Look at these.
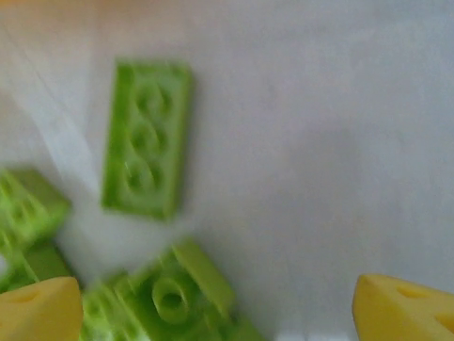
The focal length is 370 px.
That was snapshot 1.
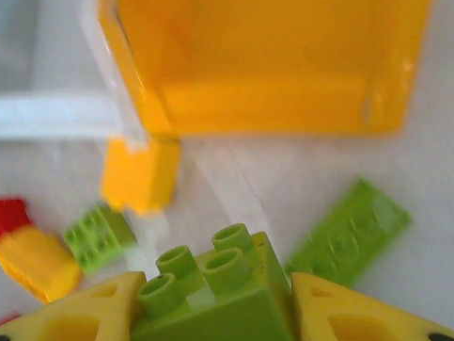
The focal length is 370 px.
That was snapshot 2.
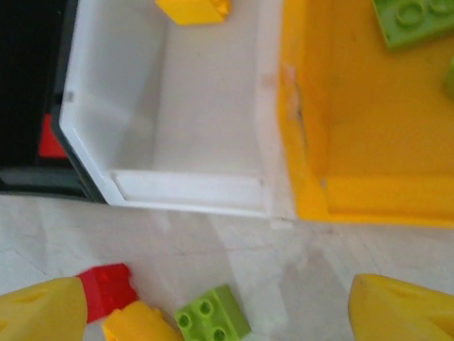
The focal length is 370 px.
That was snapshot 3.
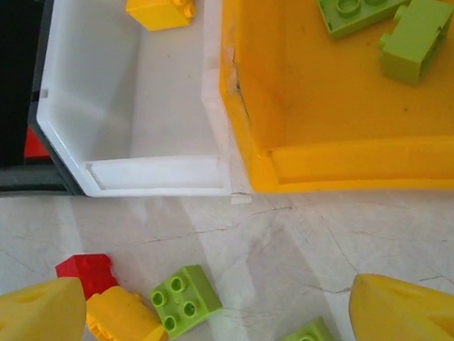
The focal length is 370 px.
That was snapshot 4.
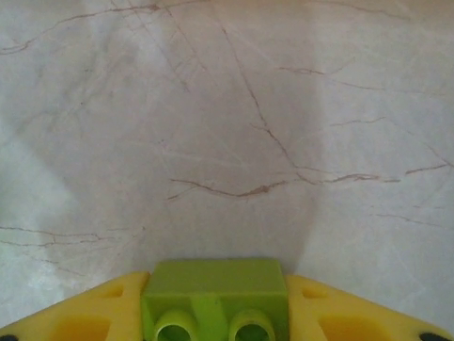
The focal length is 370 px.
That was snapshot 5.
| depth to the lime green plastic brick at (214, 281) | 8.5 cm |
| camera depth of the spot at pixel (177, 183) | 9.7 cm |
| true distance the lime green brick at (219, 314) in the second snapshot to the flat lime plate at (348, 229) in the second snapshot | 13.5 cm |
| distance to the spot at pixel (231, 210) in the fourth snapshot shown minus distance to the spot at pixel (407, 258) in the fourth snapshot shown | 4.4 cm |
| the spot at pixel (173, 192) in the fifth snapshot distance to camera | 9.8 cm |
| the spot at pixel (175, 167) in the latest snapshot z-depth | 9.7 cm |
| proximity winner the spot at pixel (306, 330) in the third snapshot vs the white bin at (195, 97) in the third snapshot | The spot at pixel (306, 330) in the third snapshot |
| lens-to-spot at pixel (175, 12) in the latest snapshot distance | 9.1 cm |
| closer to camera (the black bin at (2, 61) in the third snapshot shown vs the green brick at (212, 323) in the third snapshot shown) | The green brick |
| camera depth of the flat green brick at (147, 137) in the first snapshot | 15.0 cm |
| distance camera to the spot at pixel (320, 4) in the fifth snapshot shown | 8.8 cm |
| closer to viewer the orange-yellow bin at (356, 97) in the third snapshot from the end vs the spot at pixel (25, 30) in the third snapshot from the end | The orange-yellow bin at (356, 97) in the third snapshot from the end |
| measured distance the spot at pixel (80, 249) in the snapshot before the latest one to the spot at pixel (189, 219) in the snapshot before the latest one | 10.0 cm |
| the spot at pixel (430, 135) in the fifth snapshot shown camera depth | 9.1 cm |
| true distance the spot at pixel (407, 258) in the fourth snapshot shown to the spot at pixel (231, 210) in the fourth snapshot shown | 10.3 cm |
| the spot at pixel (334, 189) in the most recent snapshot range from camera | 9.5 cm |
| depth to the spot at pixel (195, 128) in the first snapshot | 15.7 cm |
